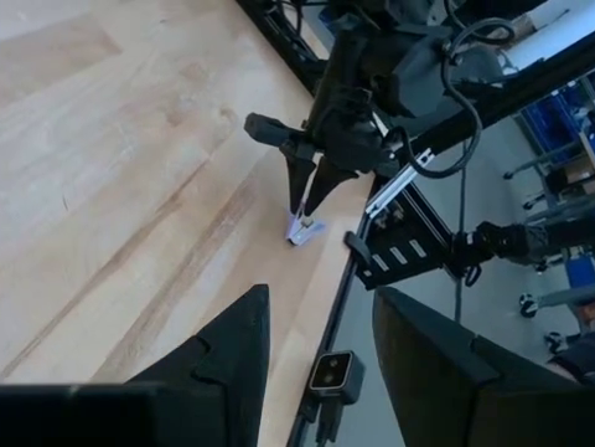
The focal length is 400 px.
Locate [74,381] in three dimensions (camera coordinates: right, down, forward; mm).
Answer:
(-153, 109, 267)

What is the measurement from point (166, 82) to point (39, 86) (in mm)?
141

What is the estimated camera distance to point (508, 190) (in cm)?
525.7

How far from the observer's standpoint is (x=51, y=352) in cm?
26.4

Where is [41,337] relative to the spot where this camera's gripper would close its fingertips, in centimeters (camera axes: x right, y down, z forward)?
(-18.0, 5.7, 15.3)

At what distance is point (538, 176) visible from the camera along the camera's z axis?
17.227 ft

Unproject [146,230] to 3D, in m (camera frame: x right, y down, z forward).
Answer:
(-0.135, 0.006, 0.354)

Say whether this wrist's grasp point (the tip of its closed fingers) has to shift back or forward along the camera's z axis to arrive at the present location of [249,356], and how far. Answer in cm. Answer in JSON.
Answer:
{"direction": "back", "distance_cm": 3.5}

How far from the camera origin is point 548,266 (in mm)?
4576

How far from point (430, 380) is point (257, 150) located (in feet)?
1.520

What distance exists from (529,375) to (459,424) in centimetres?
1.3

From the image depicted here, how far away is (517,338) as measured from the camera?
3461mm

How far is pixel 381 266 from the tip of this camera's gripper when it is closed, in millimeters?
754

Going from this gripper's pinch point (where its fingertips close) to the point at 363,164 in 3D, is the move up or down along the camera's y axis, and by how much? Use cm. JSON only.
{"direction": "up", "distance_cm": 8.0}

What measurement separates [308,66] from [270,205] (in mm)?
293

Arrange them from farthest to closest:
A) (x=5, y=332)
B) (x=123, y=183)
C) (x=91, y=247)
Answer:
(x=123, y=183)
(x=91, y=247)
(x=5, y=332)

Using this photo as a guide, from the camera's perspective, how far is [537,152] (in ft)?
17.815

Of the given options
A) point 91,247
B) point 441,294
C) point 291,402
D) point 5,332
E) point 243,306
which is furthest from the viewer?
point 441,294

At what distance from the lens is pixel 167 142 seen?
1.352 ft

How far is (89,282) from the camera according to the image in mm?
300

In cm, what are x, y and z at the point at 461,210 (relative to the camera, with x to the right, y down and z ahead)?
(148.3, -11.8, 368.7)

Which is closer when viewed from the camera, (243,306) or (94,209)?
(243,306)

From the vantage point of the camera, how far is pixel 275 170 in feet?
1.727

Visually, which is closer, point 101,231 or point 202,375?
point 202,375

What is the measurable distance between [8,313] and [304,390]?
10.94 inches

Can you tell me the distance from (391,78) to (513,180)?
5.691m

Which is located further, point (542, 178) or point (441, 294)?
point (542, 178)
